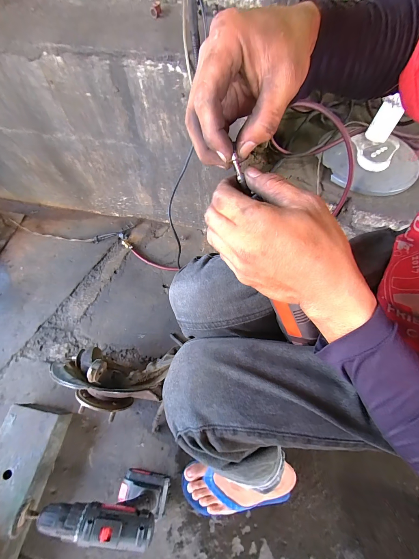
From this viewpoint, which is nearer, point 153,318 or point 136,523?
point 136,523

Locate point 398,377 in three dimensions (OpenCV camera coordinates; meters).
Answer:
(0.150, 0.077, 0.184)

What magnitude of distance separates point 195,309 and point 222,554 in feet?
2.02

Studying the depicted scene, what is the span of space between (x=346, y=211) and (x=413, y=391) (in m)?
0.62

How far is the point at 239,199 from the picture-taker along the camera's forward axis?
184 millimetres

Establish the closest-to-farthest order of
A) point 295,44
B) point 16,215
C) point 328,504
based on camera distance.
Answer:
point 295,44 < point 328,504 < point 16,215

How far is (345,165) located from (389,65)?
443 millimetres

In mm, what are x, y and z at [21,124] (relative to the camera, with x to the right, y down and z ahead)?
(-518, -428, 641)

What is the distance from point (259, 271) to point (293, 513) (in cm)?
66.7

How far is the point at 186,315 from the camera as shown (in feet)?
0.93

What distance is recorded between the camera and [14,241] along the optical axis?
35.82 inches

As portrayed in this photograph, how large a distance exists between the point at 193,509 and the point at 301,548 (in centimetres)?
25.0

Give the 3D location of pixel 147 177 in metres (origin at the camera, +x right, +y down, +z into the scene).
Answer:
(-0.191, -0.318, 0.724)

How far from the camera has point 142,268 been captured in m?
0.82

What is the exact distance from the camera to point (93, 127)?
1.992 ft

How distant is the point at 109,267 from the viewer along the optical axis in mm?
822

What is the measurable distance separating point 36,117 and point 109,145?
189 mm

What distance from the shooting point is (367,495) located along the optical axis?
1.812 feet

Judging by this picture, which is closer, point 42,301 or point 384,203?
point 384,203

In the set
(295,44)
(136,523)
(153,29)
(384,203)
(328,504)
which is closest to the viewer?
(295,44)

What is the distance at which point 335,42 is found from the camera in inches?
8.80

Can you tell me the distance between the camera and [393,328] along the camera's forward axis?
0.606ft

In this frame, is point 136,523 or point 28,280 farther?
point 28,280
